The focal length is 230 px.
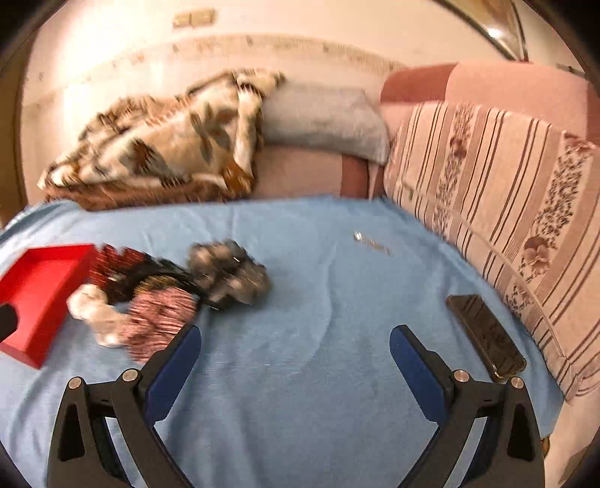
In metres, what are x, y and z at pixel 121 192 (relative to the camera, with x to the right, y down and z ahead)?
(-0.473, -0.182, 0.473)

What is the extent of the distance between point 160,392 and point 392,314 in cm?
27.0

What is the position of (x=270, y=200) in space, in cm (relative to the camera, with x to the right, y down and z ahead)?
(-6.9, -16.2, 61.3)

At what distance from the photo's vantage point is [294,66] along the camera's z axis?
648mm

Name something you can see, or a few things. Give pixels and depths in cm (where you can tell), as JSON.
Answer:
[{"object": "small chain", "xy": [371, 244]}, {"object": "dark phone", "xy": [486, 336], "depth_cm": 21.9}, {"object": "striped cushion", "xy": [499, 210]}]

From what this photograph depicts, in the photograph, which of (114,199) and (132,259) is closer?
(132,259)

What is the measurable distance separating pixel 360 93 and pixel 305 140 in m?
0.36

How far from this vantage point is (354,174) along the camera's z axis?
641 millimetres

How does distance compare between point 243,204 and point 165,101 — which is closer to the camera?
point 243,204

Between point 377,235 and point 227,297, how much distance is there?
0.34 m

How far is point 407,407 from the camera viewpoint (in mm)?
162

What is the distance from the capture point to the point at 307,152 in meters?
0.58

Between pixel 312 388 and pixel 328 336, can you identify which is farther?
pixel 328 336

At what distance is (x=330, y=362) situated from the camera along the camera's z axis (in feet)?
0.69

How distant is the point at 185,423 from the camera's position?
0.14m

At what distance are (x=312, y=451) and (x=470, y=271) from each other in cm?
41.1

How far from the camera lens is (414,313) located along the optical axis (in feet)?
0.89

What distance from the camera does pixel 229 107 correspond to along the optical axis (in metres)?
0.46
